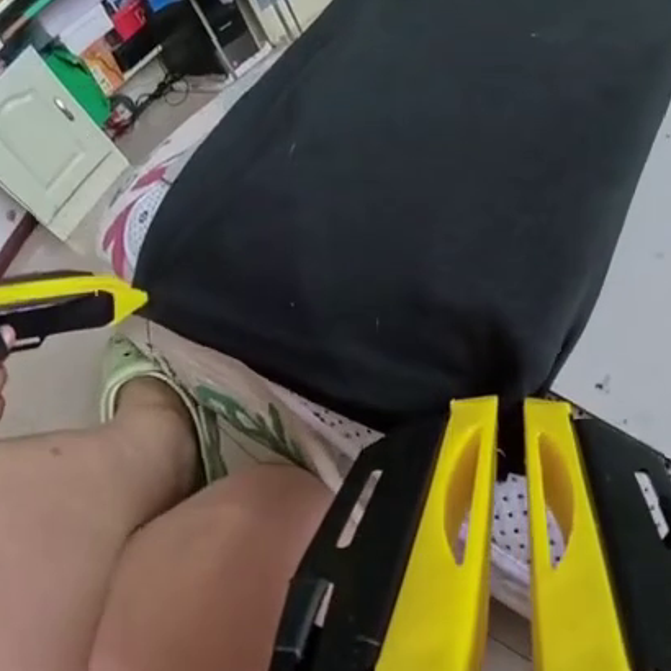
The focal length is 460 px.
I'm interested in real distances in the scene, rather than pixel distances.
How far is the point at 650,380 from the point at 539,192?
89 mm

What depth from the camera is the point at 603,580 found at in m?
0.06

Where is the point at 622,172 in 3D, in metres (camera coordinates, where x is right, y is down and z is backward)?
(0.114, -0.075, -0.164)

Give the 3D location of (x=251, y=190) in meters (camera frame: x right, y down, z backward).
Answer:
(-0.050, -0.080, -0.261)

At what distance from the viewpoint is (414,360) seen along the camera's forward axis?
6.45 inches

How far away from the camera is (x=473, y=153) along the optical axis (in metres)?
0.20

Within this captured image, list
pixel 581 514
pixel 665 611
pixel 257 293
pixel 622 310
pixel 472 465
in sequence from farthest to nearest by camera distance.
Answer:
pixel 257 293 > pixel 622 310 > pixel 472 465 > pixel 581 514 > pixel 665 611

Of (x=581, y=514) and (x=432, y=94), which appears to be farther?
(x=432, y=94)

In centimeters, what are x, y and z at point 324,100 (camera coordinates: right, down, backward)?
(-1.5, -14.5, -28.1)

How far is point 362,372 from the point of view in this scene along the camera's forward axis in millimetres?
174

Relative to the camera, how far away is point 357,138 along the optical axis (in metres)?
0.24

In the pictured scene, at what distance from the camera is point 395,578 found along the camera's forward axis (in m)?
0.07

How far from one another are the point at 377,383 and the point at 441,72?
0.641 ft

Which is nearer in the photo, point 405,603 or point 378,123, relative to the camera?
point 405,603

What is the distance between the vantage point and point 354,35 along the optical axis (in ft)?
1.05

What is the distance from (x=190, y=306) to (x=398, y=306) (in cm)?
12.3

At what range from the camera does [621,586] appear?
0.06 m

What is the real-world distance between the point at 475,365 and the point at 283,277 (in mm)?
102

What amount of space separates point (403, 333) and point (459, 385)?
0.097 feet

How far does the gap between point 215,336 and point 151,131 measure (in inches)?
80.91

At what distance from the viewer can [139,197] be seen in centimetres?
38.5

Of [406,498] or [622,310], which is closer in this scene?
[406,498]

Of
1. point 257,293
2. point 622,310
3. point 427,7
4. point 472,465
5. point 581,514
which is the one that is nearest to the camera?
point 581,514
